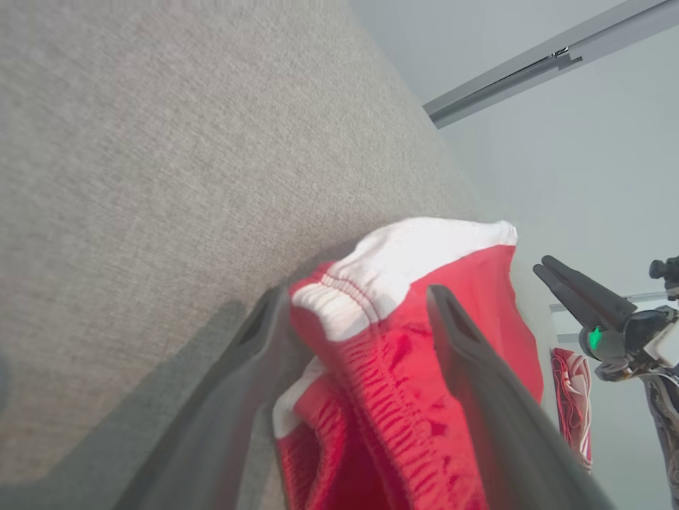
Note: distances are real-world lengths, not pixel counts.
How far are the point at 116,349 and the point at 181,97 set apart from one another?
0.09 metres

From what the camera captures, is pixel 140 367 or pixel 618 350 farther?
pixel 618 350

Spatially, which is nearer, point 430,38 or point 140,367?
point 140,367

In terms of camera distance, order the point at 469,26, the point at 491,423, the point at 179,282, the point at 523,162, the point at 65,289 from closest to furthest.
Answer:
the point at 491,423, the point at 65,289, the point at 179,282, the point at 469,26, the point at 523,162

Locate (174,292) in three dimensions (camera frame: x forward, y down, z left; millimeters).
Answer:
(109, 11, 50)

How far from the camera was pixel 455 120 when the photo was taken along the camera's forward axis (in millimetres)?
654

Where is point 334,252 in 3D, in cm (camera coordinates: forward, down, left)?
(17.6, -0.1, 0.2)

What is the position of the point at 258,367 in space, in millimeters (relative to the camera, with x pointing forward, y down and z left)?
(76, 25, 18)

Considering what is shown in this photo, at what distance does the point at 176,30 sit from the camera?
0.438ft

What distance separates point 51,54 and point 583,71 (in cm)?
69.3

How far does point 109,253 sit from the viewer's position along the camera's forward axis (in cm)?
9.8

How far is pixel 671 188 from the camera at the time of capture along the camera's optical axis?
2.041 ft

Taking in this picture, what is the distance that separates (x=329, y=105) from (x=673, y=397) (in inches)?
12.93

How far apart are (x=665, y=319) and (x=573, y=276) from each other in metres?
0.07

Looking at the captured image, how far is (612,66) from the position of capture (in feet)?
1.72

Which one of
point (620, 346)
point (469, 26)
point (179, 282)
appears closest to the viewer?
point (179, 282)

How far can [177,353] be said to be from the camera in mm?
106

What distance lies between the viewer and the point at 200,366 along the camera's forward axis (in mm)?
110

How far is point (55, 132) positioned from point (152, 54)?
0.155 feet

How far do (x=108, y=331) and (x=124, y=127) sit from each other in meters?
0.06

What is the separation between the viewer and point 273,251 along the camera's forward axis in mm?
144

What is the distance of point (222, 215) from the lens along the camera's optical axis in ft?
0.42

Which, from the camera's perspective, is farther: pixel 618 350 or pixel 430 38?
pixel 430 38
